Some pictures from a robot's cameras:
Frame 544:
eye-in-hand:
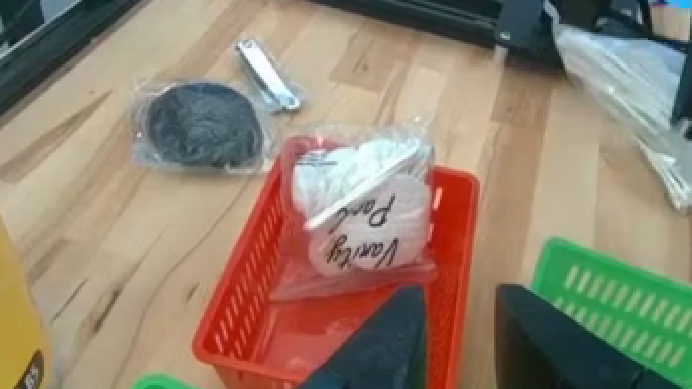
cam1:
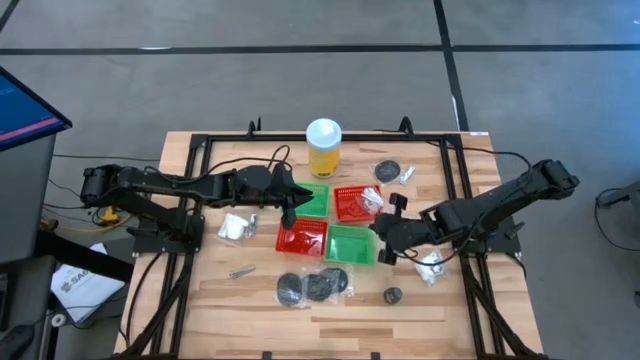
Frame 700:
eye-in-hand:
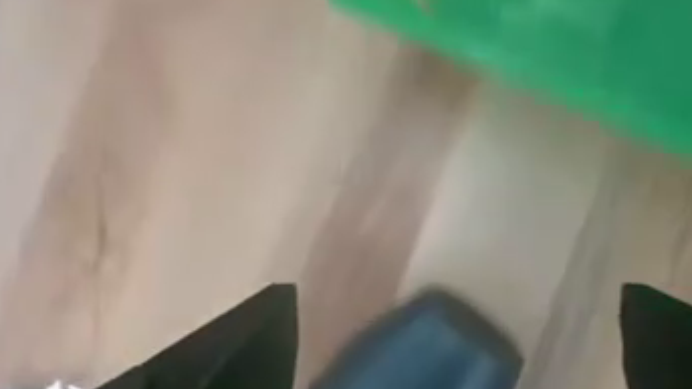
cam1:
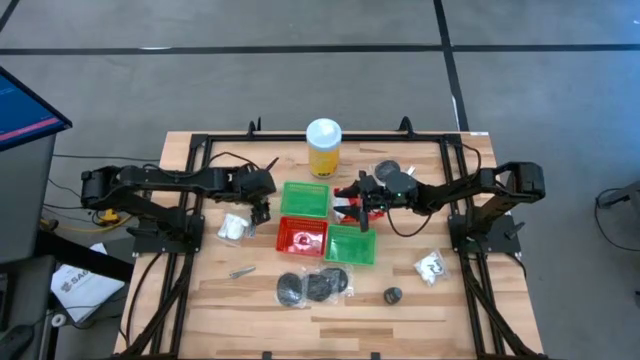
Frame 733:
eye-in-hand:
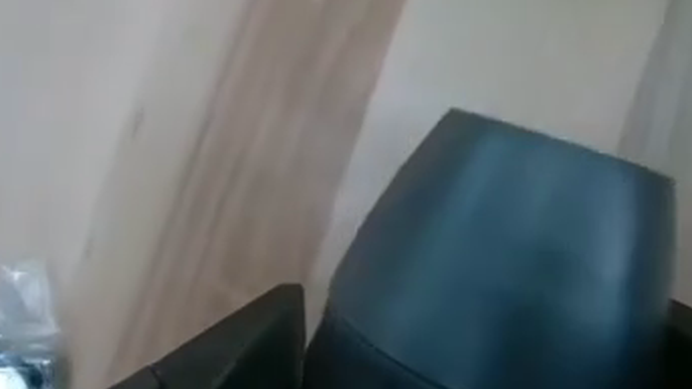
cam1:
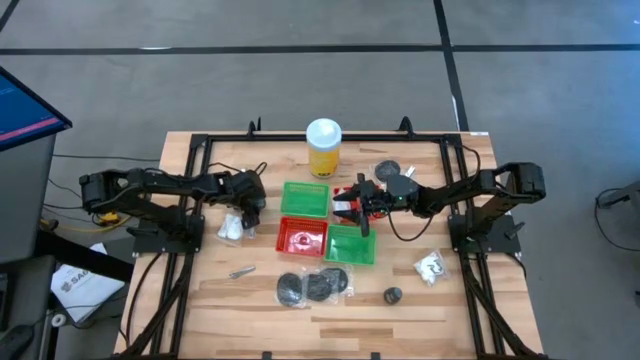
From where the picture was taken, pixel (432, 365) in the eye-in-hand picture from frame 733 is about 7.8cm away.
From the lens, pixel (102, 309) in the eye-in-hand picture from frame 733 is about 12.6cm away.
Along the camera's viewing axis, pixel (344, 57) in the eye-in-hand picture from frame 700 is 20.8cm out.
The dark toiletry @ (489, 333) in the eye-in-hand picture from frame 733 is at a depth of 7.7cm.
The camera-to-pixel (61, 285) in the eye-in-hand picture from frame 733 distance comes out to 12.8cm.
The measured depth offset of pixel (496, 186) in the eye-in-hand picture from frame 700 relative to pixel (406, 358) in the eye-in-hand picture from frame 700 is 3.6cm.
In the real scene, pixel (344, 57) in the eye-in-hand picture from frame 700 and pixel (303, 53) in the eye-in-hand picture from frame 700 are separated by 1.4cm, point to point.
